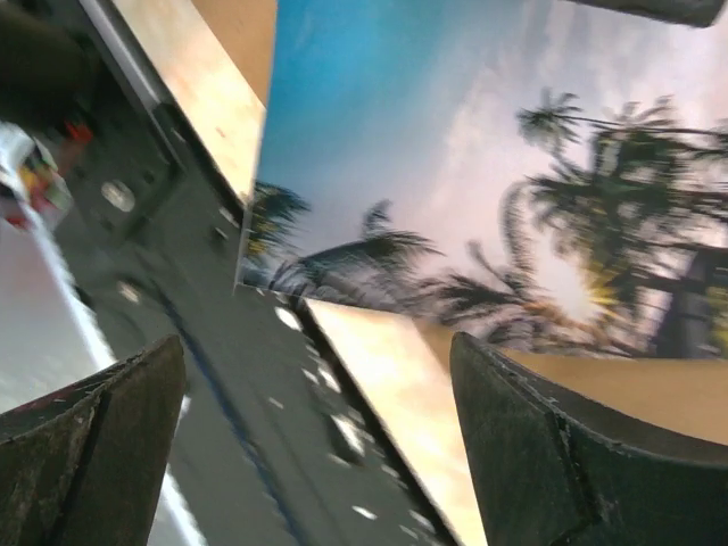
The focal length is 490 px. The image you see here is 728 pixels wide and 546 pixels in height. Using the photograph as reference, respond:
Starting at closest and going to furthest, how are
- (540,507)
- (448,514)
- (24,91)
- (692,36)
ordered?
(540,507), (692,36), (448,514), (24,91)

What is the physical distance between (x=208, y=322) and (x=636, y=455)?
0.725ft

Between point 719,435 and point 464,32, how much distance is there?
0.569ft

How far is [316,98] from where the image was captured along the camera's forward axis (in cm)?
22.7

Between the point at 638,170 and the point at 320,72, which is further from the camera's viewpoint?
the point at 320,72

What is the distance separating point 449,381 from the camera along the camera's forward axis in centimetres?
20.7

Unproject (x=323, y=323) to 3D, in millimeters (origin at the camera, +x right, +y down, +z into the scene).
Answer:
(-19, 24, 229)

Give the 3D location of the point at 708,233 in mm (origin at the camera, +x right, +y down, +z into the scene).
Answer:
(115, -13, 172)

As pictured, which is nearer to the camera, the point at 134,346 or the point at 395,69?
the point at 395,69

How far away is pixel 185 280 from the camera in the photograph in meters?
0.26

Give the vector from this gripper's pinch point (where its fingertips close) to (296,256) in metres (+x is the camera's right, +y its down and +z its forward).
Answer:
(-0.018, -0.029, 0.086)

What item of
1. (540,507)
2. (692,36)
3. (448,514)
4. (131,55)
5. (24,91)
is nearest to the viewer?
(540,507)

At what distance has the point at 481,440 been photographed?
122mm

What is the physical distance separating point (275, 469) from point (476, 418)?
146 millimetres

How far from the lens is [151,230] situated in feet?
0.88

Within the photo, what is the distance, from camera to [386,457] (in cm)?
21.8

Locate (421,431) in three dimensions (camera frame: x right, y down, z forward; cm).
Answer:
(2.4, 6.8, 21.2)

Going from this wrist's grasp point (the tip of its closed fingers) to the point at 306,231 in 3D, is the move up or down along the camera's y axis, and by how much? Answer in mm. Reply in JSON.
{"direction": "up", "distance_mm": 41}

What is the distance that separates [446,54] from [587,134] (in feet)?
0.21

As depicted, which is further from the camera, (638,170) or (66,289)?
(66,289)

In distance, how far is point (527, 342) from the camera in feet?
0.64

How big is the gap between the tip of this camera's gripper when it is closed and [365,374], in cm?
7.8

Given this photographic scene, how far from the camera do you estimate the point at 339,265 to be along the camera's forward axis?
0.736 ft

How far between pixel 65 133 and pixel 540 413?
11.88 inches

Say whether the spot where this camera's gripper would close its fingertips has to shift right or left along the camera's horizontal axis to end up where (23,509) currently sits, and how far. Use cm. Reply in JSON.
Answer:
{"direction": "left", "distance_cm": 3.3}

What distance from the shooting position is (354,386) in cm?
22.4

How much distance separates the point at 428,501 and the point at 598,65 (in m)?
0.18
